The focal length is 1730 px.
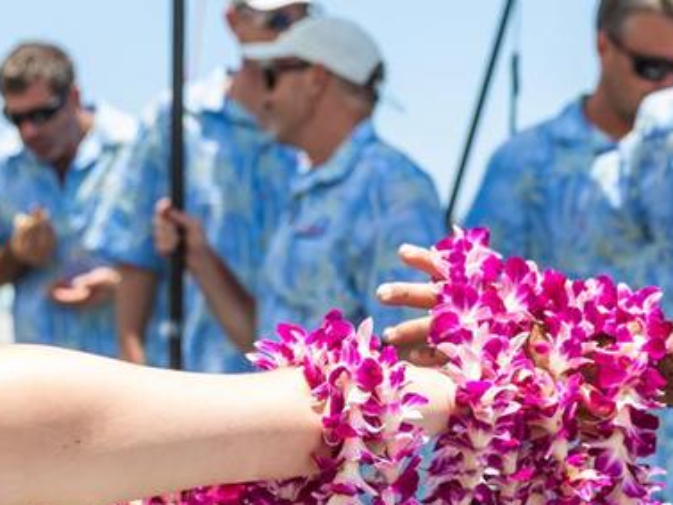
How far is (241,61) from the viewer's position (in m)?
4.54

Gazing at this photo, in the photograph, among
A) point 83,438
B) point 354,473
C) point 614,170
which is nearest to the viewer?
point 83,438

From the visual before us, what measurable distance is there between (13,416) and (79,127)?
4051 mm

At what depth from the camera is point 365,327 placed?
166cm

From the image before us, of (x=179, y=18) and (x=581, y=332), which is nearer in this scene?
(x=581, y=332)

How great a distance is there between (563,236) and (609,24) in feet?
1.70

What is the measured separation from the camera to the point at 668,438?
10.9 feet

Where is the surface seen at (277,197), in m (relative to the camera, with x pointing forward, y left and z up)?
(4.98, 0.17, 0.16)

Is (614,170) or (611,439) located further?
(614,170)

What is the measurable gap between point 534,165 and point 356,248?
0.70 meters

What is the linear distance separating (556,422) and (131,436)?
55 cm

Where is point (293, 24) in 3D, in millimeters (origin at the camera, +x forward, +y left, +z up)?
(4426, 106, 574)

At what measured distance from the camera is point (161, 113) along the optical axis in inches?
195

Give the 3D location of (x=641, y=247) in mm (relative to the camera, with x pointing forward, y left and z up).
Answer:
(3651, -647, 12)

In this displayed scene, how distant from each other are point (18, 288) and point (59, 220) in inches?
10.5

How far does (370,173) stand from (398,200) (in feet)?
0.34

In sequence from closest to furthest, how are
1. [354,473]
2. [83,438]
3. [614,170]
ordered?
[83,438] < [354,473] < [614,170]

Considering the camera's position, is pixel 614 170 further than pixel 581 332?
Yes

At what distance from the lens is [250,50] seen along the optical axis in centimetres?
410

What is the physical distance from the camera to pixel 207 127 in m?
5.08

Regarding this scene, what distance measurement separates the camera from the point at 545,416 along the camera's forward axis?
70.5 inches

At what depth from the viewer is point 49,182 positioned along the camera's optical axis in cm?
535

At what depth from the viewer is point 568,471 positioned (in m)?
1.81
